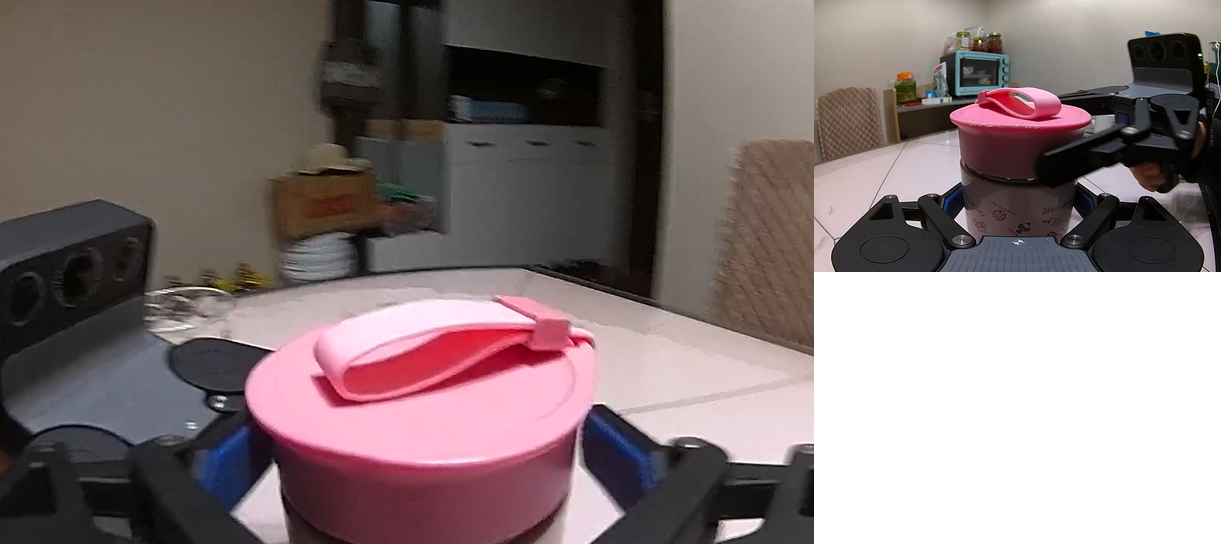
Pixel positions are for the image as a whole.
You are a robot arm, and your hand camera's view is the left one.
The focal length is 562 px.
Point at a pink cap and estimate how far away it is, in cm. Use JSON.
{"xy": [425, 474], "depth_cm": 9.9}
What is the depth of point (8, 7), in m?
1.530
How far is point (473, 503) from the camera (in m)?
0.103
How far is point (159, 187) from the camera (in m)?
2.091
